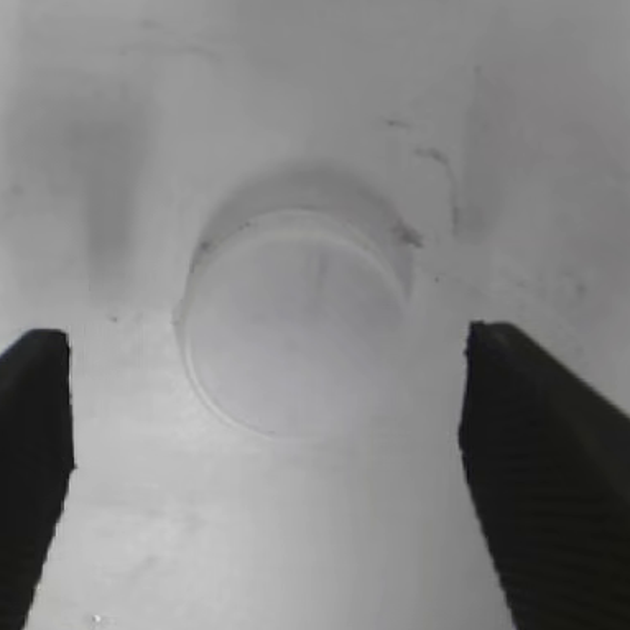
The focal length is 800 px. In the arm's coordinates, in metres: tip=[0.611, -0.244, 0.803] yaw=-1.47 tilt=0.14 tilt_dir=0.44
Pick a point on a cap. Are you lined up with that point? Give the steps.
Cap: pixel (295, 323)
Going straight down, the gripper lands at: (274, 328)
Error right in the image ≈ 0.004 m
Error up in the image ≈ 0.001 m
Image right, in the arm's axes = (cos(yaw), sin(yaw)) = (cos(-1.47), sin(-1.47)) = (0.101, -0.995)
Image up, in the arm's axes = (-sin(yaw), cos(yaw)) = (0.995, 0.101)
Move = error right * image right + error up * image up = 0.004 * (0.101, -0.995) + 0.001 * (0.995, 0.101) = (0.001, -0.004) m
New position = tip + move = (0.611, -0.244) + (0.001, -0.004) = (0.612, -0.248) m
Length of the move = sqrt(0.001^2 + (-0.004)^2) = 0.004 m
Lined up (within 0.02 m)? 0.004 < 0.02, so yes
